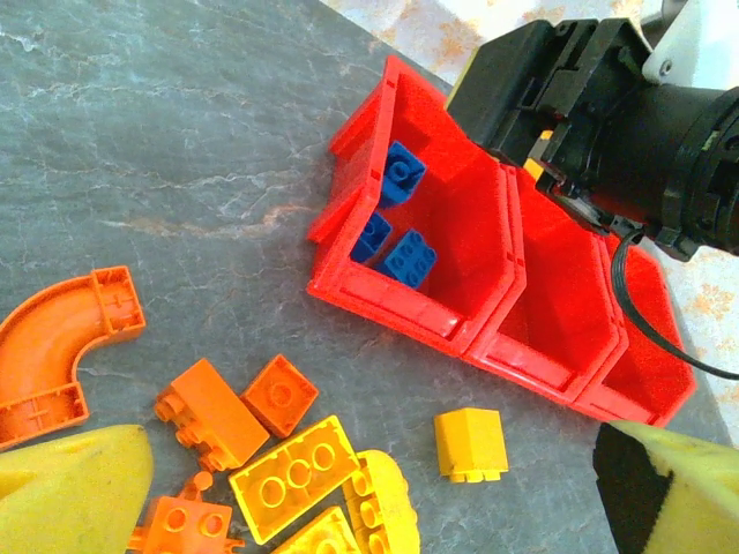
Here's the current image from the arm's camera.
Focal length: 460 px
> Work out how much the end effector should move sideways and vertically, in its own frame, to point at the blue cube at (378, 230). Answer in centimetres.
right: 0.5 cm and down: 3.9 cm
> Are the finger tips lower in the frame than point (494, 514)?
no
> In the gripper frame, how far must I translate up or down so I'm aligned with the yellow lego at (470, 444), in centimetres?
down: 14.4 cm
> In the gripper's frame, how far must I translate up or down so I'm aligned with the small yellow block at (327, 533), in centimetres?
down: 14.3 cm
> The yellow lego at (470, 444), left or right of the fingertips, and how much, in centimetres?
right: 6.3 cm
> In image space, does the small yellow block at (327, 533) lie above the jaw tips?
no
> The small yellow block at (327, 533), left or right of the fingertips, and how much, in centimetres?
left: 2.1 cm
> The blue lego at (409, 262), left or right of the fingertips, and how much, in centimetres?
right: 2.8 cm
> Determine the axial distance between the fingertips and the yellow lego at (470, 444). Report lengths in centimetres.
14.0 cm
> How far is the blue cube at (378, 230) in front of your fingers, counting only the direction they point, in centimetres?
23.8 cm
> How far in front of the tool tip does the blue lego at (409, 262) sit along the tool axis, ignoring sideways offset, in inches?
9.2 in
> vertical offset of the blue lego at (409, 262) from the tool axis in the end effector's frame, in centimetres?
down: 6.1 cm
